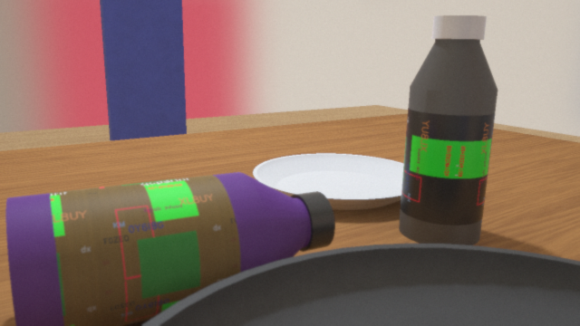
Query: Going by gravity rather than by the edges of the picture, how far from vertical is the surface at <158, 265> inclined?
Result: 9°.
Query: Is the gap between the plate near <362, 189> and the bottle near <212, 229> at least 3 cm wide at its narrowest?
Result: Yep.
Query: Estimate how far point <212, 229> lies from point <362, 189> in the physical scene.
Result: 22 cm.
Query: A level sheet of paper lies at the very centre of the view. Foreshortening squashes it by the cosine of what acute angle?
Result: 76°.
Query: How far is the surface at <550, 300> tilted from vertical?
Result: 56°.
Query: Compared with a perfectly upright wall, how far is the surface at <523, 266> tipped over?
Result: 11°.
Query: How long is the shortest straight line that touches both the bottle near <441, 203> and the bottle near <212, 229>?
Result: 8 cm.
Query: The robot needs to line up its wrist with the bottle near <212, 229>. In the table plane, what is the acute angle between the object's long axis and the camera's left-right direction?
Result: 28°.
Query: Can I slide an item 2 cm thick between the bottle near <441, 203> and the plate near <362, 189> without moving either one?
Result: Nope.
